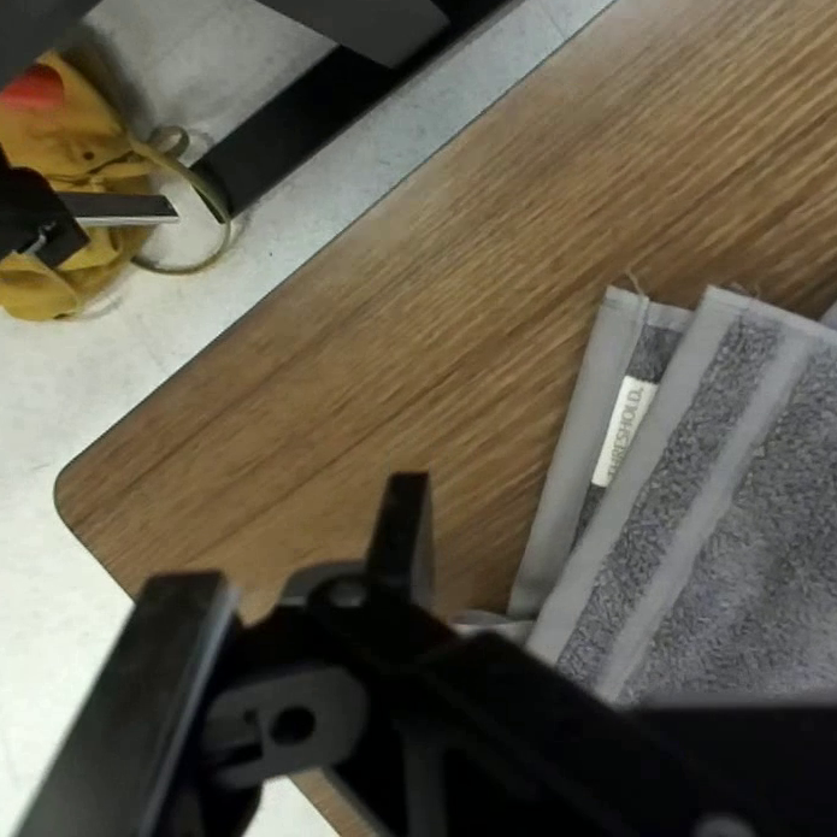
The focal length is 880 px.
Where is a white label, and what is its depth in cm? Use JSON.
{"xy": [635, 399], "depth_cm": 30.3}
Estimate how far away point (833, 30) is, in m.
0.272
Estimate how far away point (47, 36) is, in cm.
30.1
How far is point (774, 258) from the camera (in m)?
0.291
